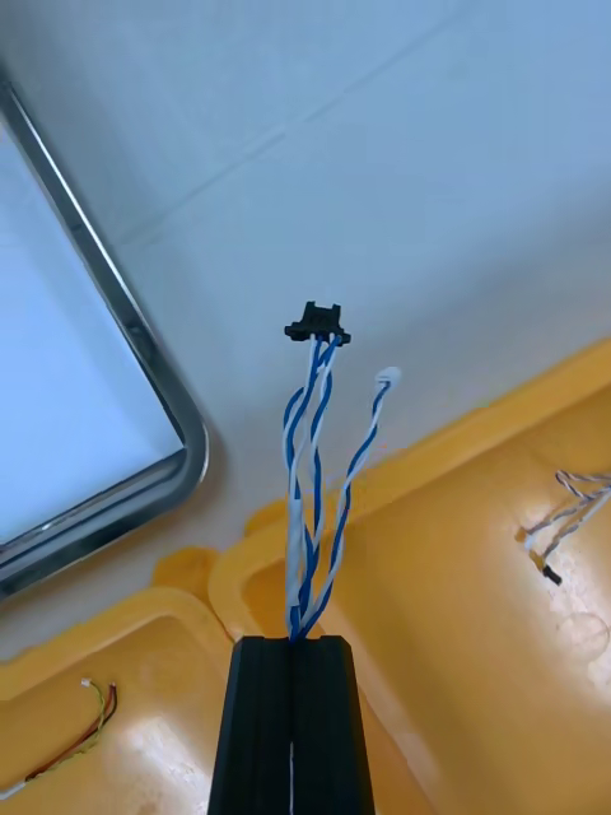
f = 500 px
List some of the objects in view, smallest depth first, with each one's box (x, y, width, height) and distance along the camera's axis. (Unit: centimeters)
metal tray: [0, 66, 209, 534]; 29.4 cm
yellow plastic bin: [209, 341, 402, 474]; 30.4 cm
yellow plastic bin: [0, 588, 232, 227]; 31.4 cm

